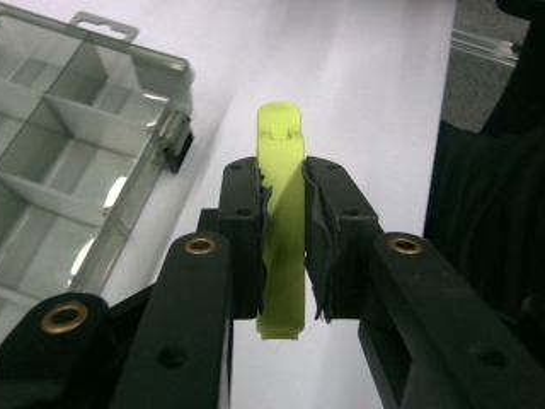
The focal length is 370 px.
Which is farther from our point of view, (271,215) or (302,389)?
(302,389)

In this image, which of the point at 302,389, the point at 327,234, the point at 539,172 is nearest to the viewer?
the point at 327,234

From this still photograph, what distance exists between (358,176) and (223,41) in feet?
0.465

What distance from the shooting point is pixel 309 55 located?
0.276m

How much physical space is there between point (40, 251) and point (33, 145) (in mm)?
58

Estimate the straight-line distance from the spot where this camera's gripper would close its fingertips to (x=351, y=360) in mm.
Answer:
128

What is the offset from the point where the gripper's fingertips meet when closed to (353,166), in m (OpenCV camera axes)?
(0.052, -0.020, 0.134)

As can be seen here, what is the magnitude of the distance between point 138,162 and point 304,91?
0.435 feet

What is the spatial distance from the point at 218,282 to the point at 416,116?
0.790ft

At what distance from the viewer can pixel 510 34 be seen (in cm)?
113.8

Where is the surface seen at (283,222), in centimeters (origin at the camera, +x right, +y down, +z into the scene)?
(0.3, 0.5, 9.8)

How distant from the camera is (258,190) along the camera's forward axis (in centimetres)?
8.9

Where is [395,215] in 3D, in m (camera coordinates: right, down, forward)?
(0.076, 0.007, 0.231)

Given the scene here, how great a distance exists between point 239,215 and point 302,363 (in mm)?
140

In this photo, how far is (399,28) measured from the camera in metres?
0.298

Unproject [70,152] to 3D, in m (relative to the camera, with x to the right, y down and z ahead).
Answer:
(-0.126, -0.032, 0.223)

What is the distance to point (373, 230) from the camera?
0.260ft

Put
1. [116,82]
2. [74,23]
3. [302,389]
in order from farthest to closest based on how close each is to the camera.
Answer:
[116,82] → [74,23] → [302,389]

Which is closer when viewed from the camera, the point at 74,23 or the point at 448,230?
the point at 74,23

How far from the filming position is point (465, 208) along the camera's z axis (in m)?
0.290

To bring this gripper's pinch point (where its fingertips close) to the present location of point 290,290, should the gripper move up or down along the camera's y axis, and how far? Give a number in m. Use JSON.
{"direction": "down", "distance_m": 0.027}

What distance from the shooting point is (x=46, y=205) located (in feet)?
0.645

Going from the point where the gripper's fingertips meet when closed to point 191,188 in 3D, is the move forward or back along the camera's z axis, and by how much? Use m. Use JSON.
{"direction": "forward", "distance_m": 0.116}

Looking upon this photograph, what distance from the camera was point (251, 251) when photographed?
0.260 feet

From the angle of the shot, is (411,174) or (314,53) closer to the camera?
(411,174)

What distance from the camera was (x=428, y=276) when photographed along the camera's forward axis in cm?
6.6

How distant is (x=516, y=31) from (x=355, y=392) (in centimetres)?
133.6
